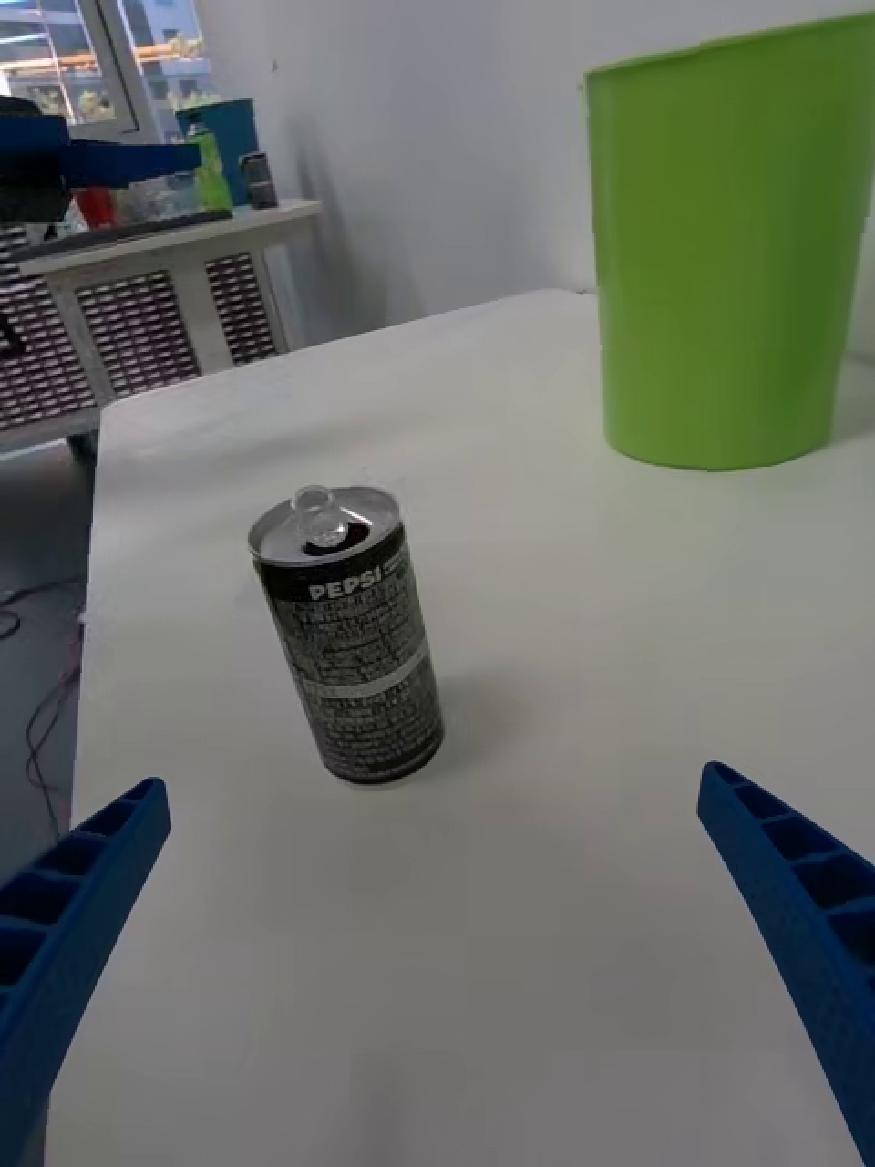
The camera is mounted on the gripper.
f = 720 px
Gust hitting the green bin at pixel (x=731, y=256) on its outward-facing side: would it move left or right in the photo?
Left.
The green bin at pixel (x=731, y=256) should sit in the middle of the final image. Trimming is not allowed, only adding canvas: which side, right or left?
Right.
